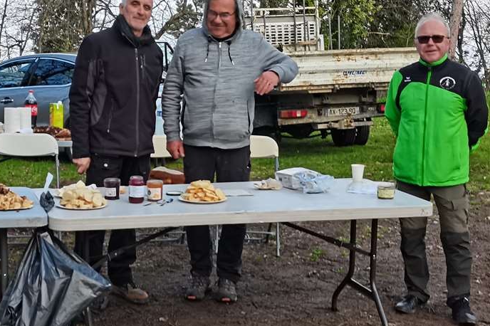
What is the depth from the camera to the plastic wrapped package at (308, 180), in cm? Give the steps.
Edges: (275, 172), (331, 186)
Physical size across the view ≈ 31.8 cm
Apparent size = √((331 − 275)² + (186 − 172)²) = 58 px
Focal length ≈ 750 px
Depth = focal length × physical size / apparent size = 750 × 31.8 / 58 = 411.2 cm
